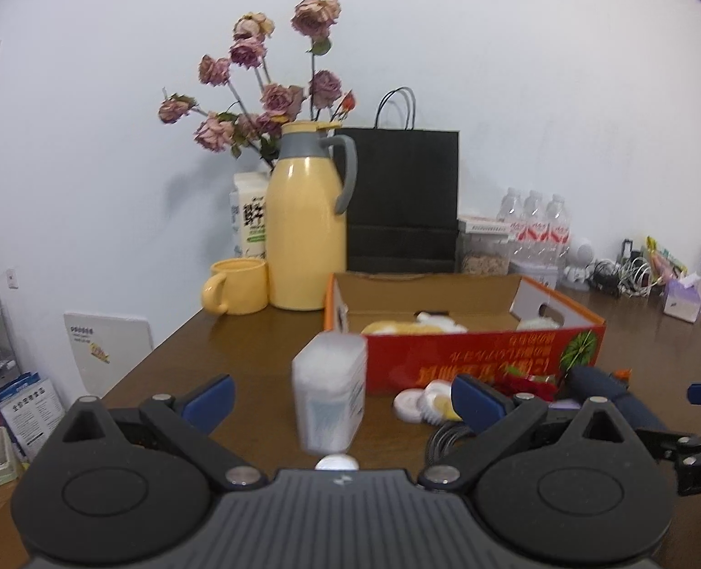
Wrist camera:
(1) Which lies at a shorter distance from the camera: the yellow mug @ [236, 287] or the small white cap @ [337, 462]?
Solution: the small white cap
(2) Which lies at a shorter distance from the camera: point [164, 118] or point [484, 105]?
Solution: point [164, 118]
(3) Which lies at a shorter distance from the camera: point [326, 67] or point [308, 379]?
Solution: point [308, 379]
(4) Which lies at a shorter distance from the camera: point [478, 351] or point [471, 272]?
Solution: point [478, 351]
(5) How much distance separates the camera from point [154, 341]?
Solution: approx. 89.3 centimeters
(6) Give an estimate of the distance between the yellow mug @ [236, 287] and the small white cap @ [337, 462].
Solution: approx. 36.8 centimeters
